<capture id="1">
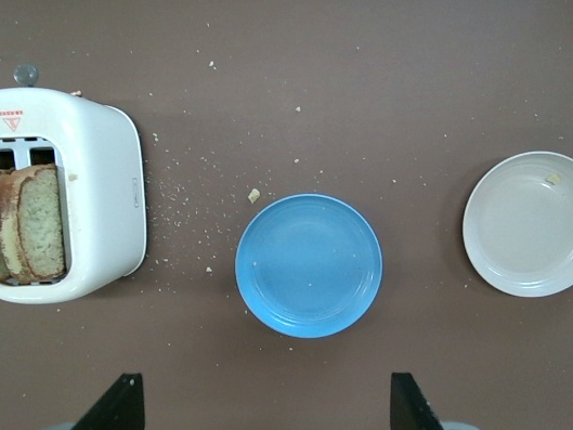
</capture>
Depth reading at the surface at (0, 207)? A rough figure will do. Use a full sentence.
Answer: The camera's distance to the surface at (0, 207) comes out to 358 mm.
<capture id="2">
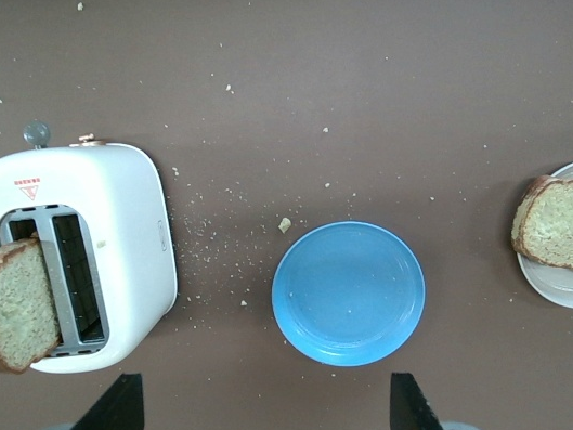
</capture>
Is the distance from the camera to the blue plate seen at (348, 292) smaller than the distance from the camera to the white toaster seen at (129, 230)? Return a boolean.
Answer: False
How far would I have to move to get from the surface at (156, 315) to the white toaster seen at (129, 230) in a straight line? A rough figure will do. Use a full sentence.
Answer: The Euclidean distance from the surface at (156, 315) to the white toaster seen at (129, 230) measures 119 mm.
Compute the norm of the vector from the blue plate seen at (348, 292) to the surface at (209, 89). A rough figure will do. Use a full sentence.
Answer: Taking depth into account, the blue plate seen at (348, 292) and the surface at (209, 89) are 316 mm apart.
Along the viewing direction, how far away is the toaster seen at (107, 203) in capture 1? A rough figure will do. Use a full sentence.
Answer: From the look of it, the toaster seen at (107, 203) in capture 1 is 462 mm from the camera.
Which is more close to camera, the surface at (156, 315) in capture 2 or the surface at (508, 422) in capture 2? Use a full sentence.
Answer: From the camera's viewpoint, the closer of the surface at (156, 315) in capture 2 and the surface at (508, 422) in capture 2 is the surface at (156, 315) in capture 2.
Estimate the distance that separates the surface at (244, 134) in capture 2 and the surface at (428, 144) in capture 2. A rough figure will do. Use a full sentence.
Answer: Measured in 3D, the distance from the surface at (244, 134) in capture 2 to the surface at (428, 144) in capture 2 is 233 mm.
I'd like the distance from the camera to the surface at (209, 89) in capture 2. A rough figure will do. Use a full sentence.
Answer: The surface at (209, 89) in capture 2 is at a depth of 524 mm.
